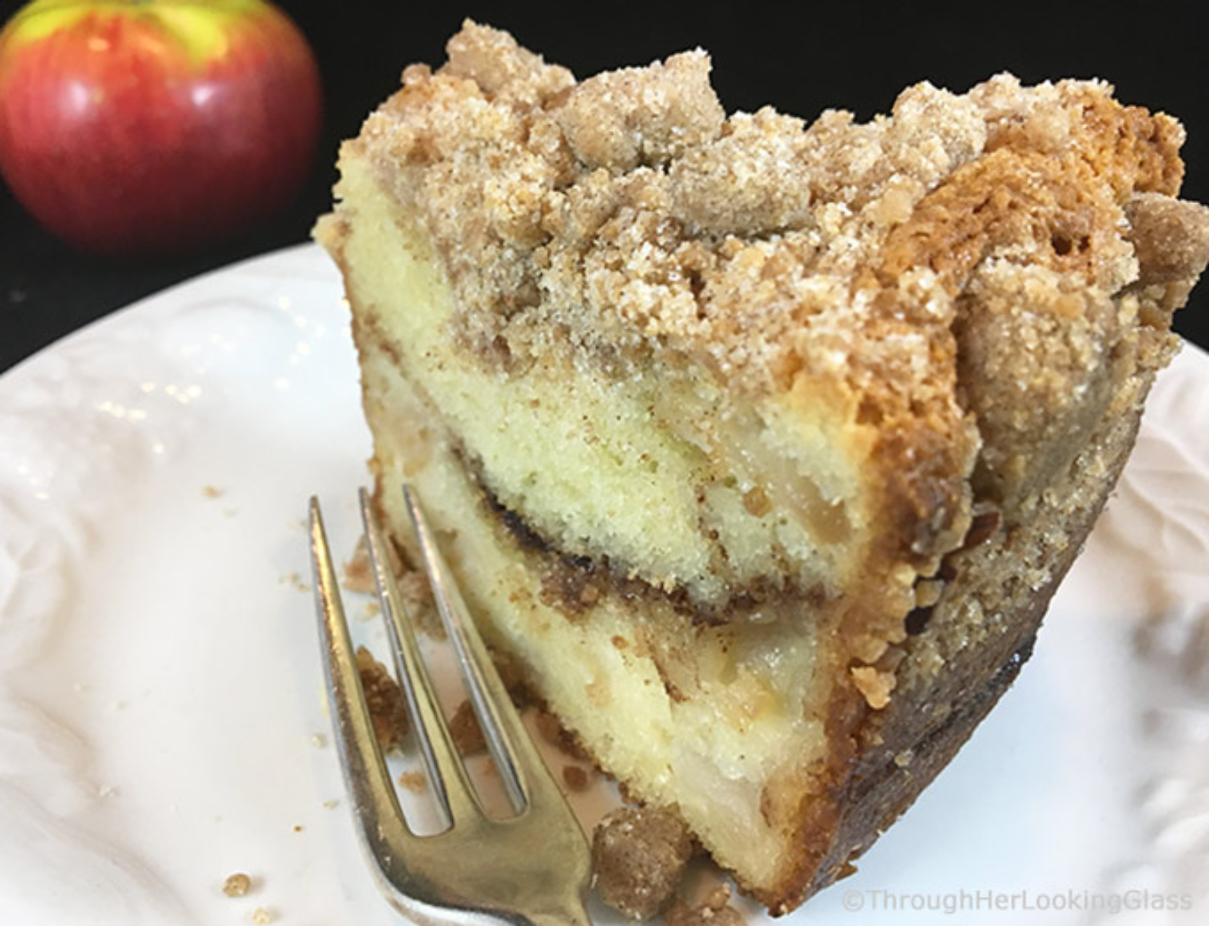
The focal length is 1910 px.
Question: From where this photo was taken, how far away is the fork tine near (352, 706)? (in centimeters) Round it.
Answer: About 23 centimeters from the camera.

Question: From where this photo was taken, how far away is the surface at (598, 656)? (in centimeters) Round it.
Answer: About 24 centimeters from the camera.

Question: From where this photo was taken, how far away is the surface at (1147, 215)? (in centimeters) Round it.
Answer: About 21 centimeters from the camera.

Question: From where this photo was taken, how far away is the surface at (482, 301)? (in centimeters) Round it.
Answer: About 23 centimeters from the camera.

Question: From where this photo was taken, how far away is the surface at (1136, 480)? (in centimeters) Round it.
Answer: About 27 centimeters from the camera.

